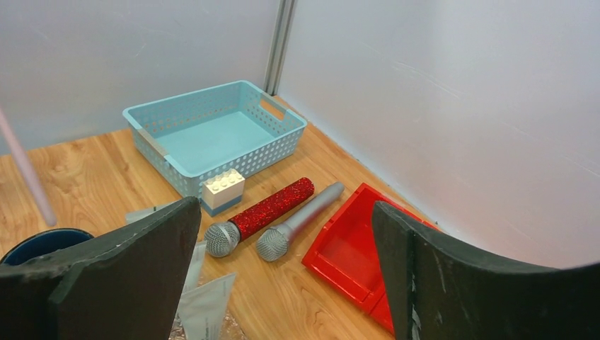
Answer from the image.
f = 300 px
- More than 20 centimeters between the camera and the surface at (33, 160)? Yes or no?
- yes
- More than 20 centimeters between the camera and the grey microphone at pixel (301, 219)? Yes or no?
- yes
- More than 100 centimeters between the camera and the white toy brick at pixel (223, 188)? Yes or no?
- no
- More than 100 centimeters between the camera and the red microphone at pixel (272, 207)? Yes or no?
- no
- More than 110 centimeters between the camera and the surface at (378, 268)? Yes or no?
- no
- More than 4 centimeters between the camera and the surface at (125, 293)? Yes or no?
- yes
